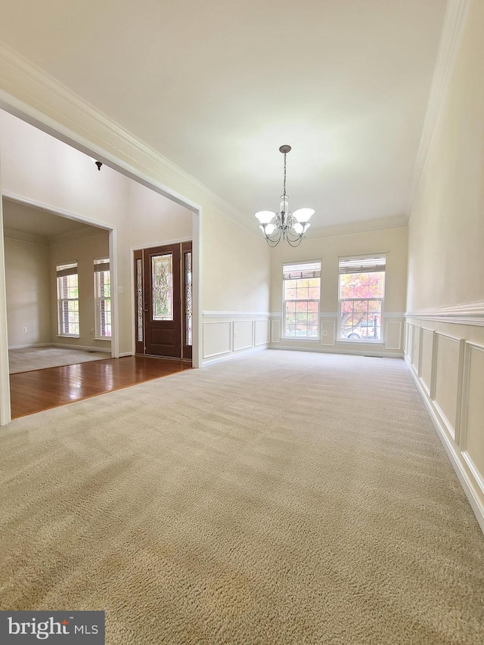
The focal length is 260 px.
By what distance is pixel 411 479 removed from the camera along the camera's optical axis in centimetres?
142

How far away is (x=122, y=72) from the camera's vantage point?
7.03 feet

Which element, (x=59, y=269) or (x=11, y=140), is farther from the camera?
(x=59, y=269)

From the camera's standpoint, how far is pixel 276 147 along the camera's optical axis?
3.09 m

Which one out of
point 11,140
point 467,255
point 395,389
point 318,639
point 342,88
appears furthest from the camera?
point 11,140

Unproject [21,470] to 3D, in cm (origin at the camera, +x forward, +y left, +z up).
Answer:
(145, 124, -84)

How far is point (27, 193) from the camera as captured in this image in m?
3.96

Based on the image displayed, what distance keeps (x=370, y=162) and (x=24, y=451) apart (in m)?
4.59

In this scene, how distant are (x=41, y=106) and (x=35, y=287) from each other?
20.7 feet

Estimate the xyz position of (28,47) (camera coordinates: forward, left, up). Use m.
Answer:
(1.94, 1.61, 2.07)

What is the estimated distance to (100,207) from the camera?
504cm

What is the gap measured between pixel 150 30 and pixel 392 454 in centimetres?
336

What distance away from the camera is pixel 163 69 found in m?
2.12

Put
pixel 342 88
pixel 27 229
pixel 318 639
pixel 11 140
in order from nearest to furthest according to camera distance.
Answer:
pixel 318 639 < pixel 342 88 < pixel 11 140 < pixel 27 229

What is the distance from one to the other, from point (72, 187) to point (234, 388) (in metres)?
4.55

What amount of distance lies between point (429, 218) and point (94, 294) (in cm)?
660

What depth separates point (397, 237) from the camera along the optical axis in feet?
17.8

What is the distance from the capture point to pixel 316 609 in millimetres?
785

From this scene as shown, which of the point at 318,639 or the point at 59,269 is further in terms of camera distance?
the point at 59,269

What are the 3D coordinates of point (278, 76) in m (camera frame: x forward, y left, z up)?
(2.16, -0.31, 2.05)

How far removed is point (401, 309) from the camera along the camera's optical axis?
538cm

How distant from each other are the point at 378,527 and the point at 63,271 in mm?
8231
